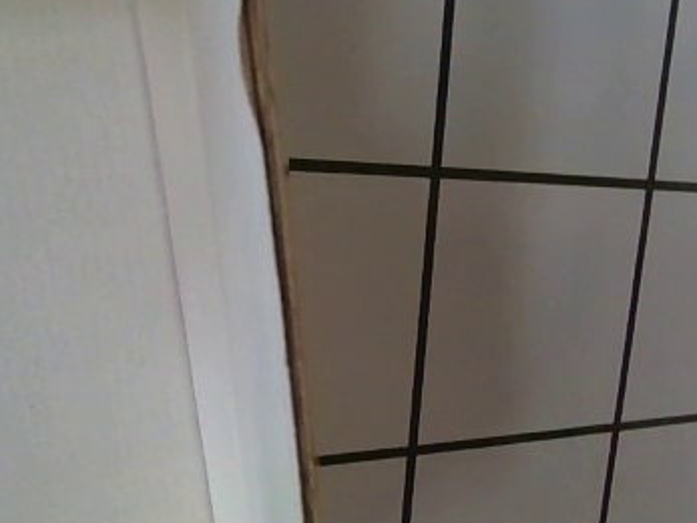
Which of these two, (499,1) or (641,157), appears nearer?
(499,1)

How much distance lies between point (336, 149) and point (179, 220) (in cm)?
5.7

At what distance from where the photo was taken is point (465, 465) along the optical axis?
0.300 meters

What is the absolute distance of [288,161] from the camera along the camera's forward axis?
251 millimetres

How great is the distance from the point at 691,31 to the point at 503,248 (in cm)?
11.6

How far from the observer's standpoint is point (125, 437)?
23.5 cm

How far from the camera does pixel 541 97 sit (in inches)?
11.52

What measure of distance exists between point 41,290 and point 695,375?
0.275 m

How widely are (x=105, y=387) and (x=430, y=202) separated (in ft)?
0.409

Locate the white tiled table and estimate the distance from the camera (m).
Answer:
[527,349], 0.305 m

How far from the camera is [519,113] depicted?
0.289 metres

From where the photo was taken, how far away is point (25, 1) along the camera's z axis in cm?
20.9

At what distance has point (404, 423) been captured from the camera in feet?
0.934

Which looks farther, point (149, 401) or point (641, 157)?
point (641, 157)

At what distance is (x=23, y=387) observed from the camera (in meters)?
0.220

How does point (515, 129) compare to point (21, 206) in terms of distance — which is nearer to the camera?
point (21, 206)

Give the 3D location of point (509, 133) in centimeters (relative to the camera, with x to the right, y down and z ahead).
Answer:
(5.6, -4.4, 28.8)

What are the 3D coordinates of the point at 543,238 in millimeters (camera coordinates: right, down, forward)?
(72, -8, 302)
